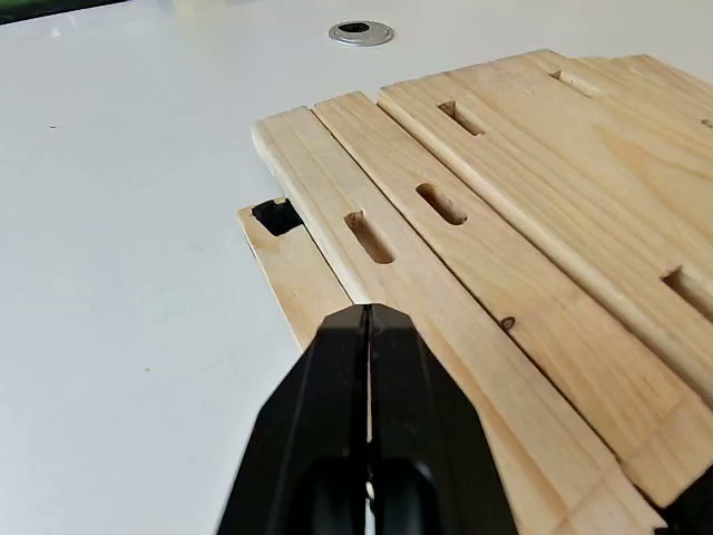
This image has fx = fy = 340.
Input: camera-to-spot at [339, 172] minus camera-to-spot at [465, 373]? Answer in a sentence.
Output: The distance from the camera to the spot at [339, 172] exceeds that to the spot at [465, 373] by 5.9 centimetres.
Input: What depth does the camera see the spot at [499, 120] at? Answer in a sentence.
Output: From where the picture was taken, the spot at [499, 120] is about 17.5 centimetres away.
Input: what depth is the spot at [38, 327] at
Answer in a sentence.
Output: Judging by eye, the spot at [38, 327] is 13.4 centimetres from the camera.
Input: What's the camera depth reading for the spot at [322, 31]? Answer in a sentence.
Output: The z-distance from the camera to the spot at [322, 31] is 31.0 centimetres.
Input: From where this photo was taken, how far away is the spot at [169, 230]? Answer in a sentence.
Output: The camera is separated from the spot at [169, 230] by 16.4 centimetres.
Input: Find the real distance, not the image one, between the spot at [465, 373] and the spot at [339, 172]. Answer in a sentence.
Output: As the crow flies, the spot at [465, 373] to the spot at [339, 172] is 10.8 centimetres.
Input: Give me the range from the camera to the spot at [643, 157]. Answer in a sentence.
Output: From where the picture was taken, the spot at [643, 157] is about 15.7 centimetres away.
